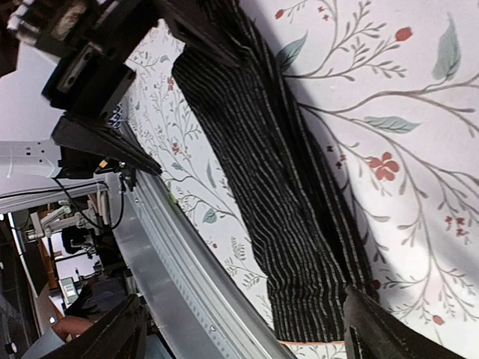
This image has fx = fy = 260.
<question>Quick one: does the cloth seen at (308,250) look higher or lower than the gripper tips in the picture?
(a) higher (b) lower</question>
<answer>(a) higher</answer>
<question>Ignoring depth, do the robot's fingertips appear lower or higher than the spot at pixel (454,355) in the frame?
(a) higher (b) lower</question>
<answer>(a) higher</answer>
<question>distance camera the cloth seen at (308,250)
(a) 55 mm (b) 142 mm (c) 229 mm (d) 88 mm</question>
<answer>(b) 142 mm</answer>
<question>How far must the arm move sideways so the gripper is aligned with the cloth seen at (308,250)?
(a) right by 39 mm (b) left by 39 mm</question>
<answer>(a) right by 39 mm</answer>
